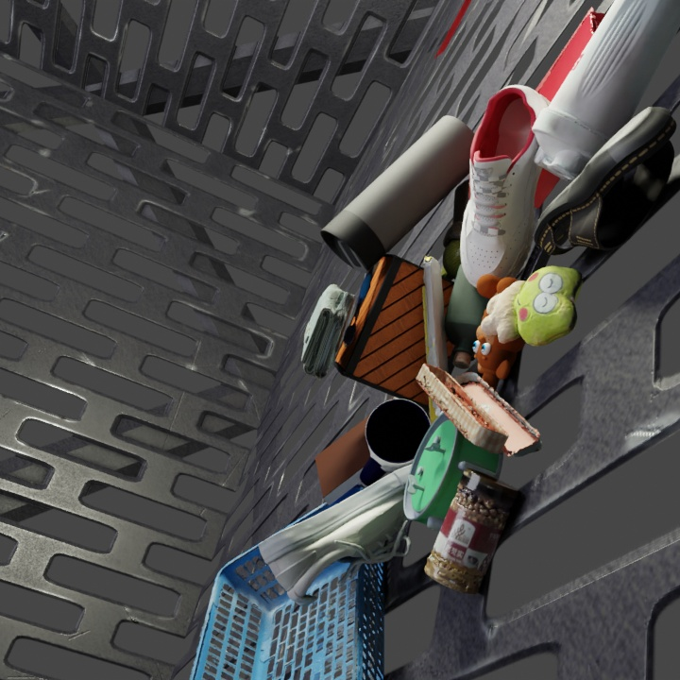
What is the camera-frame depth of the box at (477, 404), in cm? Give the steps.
Opposite edges: (425, 364), (523, 453)
Actual span across the line of sight ≈ 13.5 cm
Span in pixels = √((523 - 425)² + (453 - 364)²) = 132 px
Focal length ≈ 870 px
Depth = focal length × actual span / span in pixels = 870 × 13.5 / 132 = 89.0 cm
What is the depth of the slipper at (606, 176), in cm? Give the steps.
Opposite edges: (672, 113), (543, 252)
Actual span across the line of sight ≈ 17.8 cm
Span in pixels = √((672 - 543)² + (252 - 113)²) = 190 px
Depth = focal length × actual span / span in pixels = 870 × 17.8 / 190 = 81.5 cm
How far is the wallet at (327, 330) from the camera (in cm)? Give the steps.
Opposite edges: (343, 289), (307, 374)
Actual span across the line of sight ≈ 12.3 cm
Span in pixels = √((343 - 307)² + (374 - 289)²) = 92 px
Depth = focal length × actual span / span in pixels = 870 × 12.3 / 92 = 116.3 cm
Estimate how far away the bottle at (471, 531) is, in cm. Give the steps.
Opposite edges: (494, 479), (448, 588)
Actual span across the line of sight ≈ 11.2 cm
Span in pixels = √((494 - 448)² + (588 - 479)²) = 118 px
Depth = focal length × actual span / span in pixels = 870 × 11.2 / 118 = 82.6 cm
